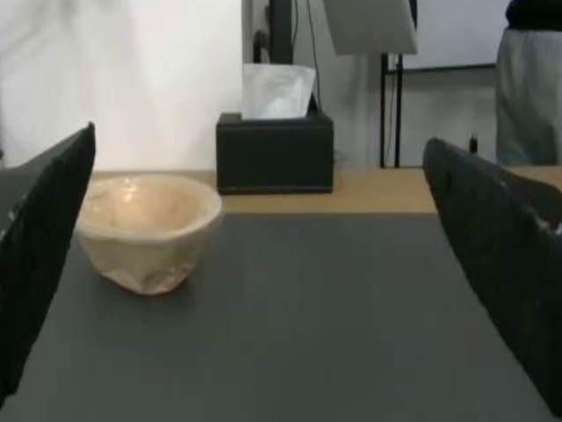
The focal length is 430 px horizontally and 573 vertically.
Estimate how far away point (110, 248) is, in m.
0.42
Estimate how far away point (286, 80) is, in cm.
75.8
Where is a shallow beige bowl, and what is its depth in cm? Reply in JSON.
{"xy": [133, 251], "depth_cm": 41.0}
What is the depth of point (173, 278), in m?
0.44
